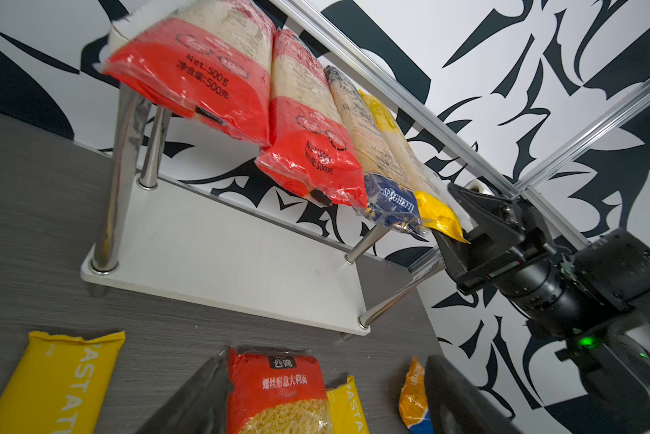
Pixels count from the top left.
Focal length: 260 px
Starting from the middle of the photo, should the arm slide left or right to touch the yellow PASTATIME pack at x=41, y=422?

Left

If the yellow PASTATIME pack at x=41, y=422 started tipping sideways toward the red spaghetti pack at x=197, y=63, which side of the yellow PASTATIME pack at x=41, y=422, right or left as the camera sees it, would need a brace?

Right

Measuring in pixels up from the bottom edge of the photo, is the yellow PASTATIME pack at x=41, y=422 at a lesser height than the red spaghetti pack at x=197, y=63?

Yes

